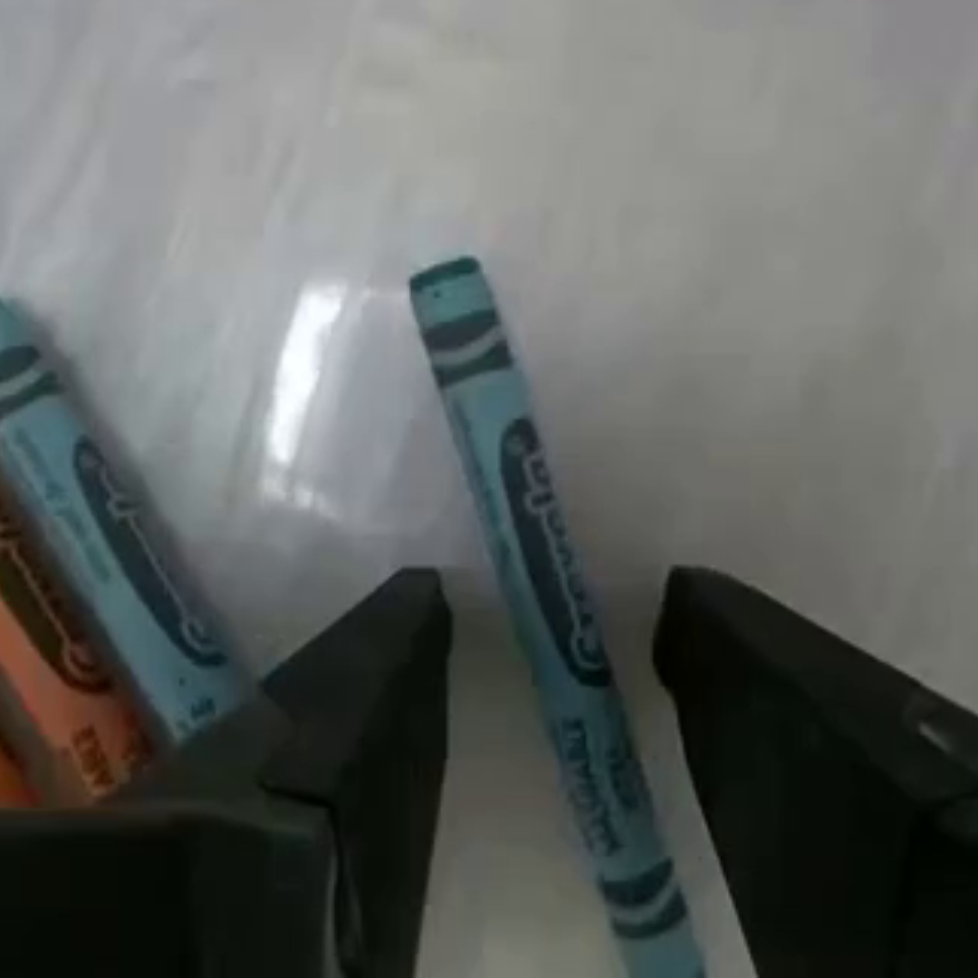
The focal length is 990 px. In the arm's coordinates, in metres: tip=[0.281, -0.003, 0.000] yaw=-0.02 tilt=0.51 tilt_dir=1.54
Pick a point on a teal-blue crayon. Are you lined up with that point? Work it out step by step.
Teal-blue crayon: pixel (520, 496)
Spot straight below the gripper: (558, 612)
Gap right in the image ≈ -0.005 m
Gap up in the image ≈ 0.012 m
Image right, in the arm's axes = (cos(yaw), sin(yaw)) = (cos(-0.02), sin(-0.02)) = (1.000, -0.020)
Image up, in the arm's axes = (-sin(yaw), cos(yaw)) = (0.020, 1.000)
Move = gap right * image right + gap up * image up = -0.005 * (1.000, -0.020) + 0.012 * (0.020, 1.000) = (-0.005, 0.012) m
Goal = tip + move = (0.281, -0.003) + (-0.005, 0.012) = (0.276, 0.009) m
Length of the move = sqrt((-0.005)^2 + 0.012^2) = 0.013 m
Lined up (within 0.02 m)? 0.013 < 0.02, so yes
